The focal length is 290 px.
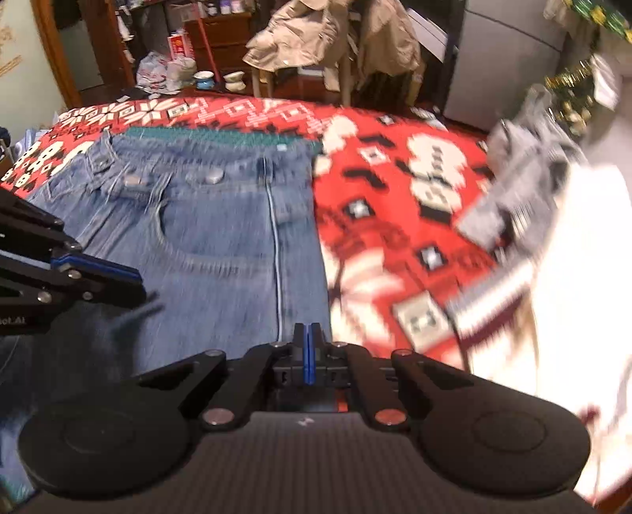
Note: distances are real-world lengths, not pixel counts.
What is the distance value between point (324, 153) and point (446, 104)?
4.330ft

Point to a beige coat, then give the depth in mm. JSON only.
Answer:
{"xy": [327, 35], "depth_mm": 686}

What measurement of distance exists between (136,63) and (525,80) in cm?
248.2

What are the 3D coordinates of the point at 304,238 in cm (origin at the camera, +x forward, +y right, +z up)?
(20.0, 0.0, 1.5)

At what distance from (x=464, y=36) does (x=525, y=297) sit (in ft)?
4.478

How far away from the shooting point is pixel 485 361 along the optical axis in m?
0.135

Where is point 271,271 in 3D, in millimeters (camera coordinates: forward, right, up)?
(187, -22, -7)

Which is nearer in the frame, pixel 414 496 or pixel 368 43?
pixel 414 496

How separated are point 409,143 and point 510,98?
50.47 inches

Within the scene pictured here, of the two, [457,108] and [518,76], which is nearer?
[518,76]

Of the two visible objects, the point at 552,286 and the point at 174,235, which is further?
the point at 174,235

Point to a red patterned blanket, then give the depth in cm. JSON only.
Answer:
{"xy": [395, 221], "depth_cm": 22.1}

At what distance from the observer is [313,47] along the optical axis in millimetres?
731

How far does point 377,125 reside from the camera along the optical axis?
31.1cm

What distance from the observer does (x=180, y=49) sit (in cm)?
152.7

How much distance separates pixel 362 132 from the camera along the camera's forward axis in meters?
0.301

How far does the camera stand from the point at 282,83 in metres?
1.510

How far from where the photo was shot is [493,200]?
203mm

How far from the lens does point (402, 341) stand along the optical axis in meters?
0.165

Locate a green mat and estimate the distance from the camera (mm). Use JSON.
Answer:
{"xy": [221, 136], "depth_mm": 304}
